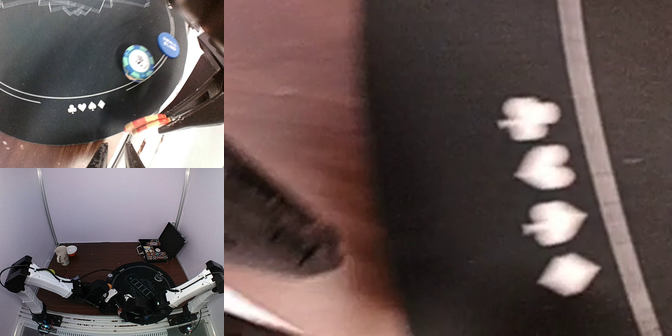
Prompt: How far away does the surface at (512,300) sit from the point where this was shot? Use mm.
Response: 117 mm

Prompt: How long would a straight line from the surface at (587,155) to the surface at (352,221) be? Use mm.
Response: 56 mm

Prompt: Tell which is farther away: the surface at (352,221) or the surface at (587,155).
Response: the surface at (352,221)

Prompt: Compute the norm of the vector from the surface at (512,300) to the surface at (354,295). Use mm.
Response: 39 mm

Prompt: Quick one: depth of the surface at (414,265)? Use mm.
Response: 127 mm

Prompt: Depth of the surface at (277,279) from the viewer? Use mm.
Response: 142 mm

